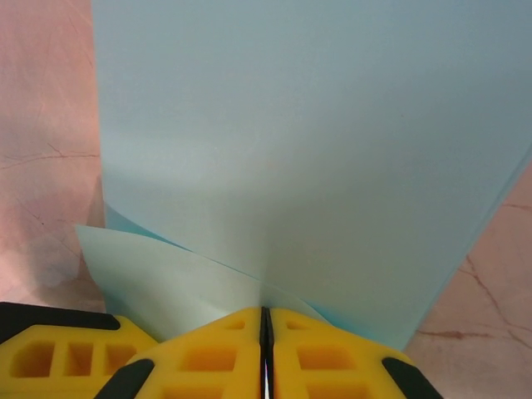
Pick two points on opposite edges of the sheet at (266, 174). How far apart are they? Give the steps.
Real size: about 10.7 cm
Opposite edges: (102, 174), (518, 174)
Size in the image = 518 - 102 = 416 px
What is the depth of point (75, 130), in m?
0.104
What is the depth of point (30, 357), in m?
0.096
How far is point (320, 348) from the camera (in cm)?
6.9
